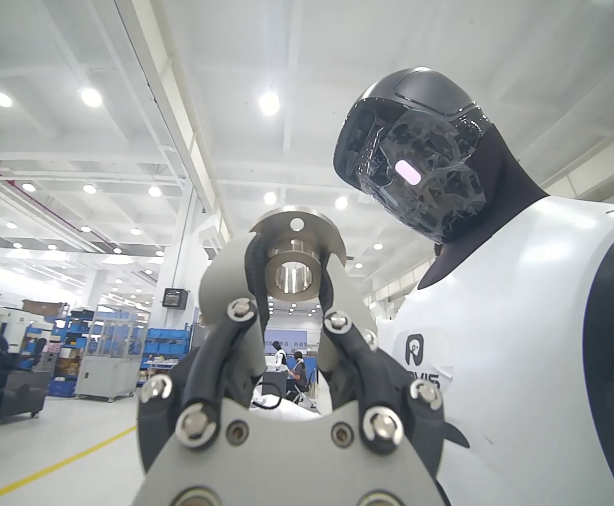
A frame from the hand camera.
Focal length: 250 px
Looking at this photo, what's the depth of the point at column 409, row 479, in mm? It's about 52 mm away.
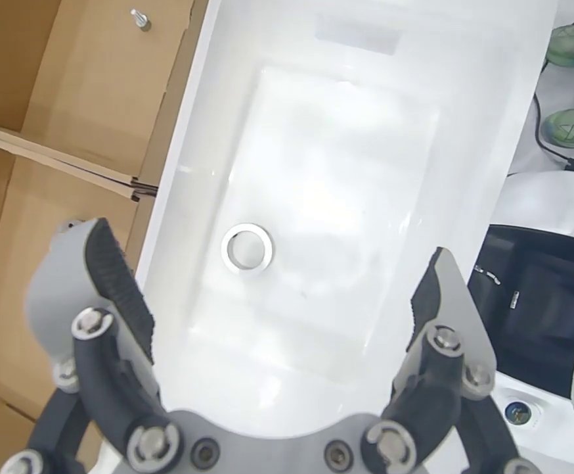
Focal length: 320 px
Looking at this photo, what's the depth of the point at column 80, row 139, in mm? It's about 323 mm away.
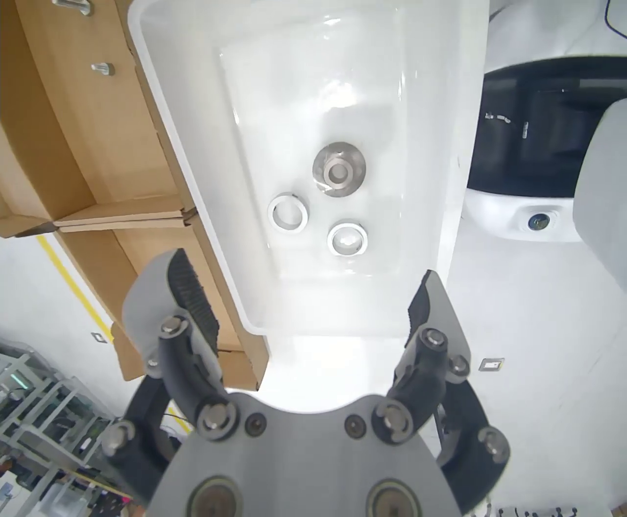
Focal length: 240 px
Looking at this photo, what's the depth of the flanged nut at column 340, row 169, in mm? It's about 234 mm away.
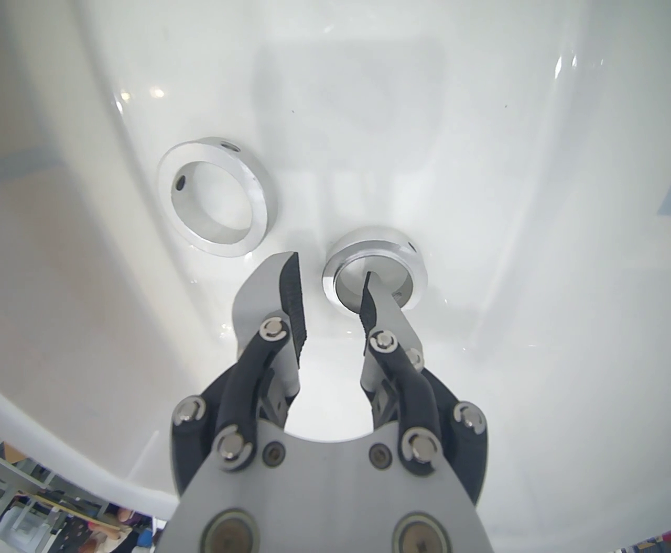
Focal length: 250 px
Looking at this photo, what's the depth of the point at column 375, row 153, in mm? It's about 99 mm away.
